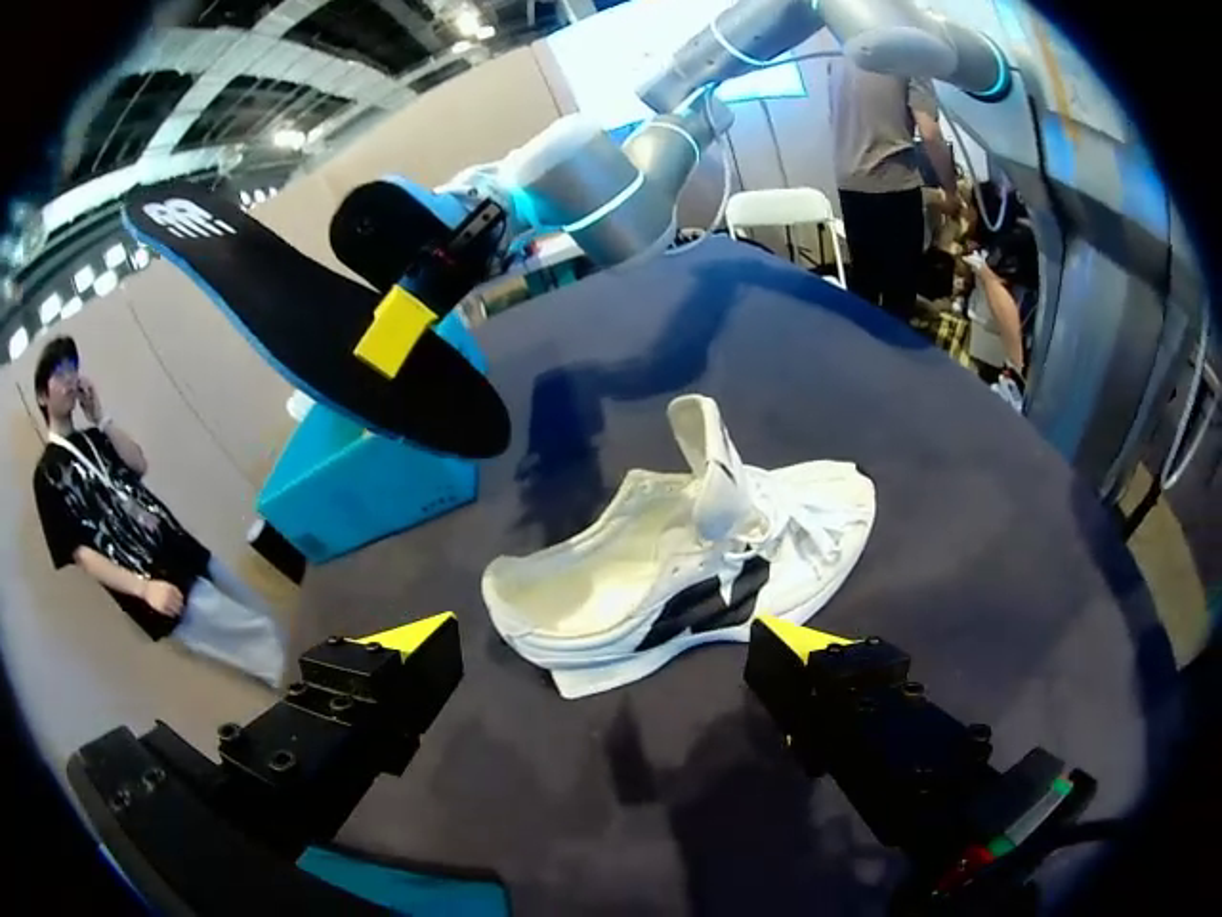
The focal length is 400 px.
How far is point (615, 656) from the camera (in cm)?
23.7
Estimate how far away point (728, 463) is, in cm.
18.2
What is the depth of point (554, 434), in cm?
50.8
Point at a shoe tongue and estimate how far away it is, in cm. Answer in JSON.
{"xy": [722, 495], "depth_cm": 18.1}
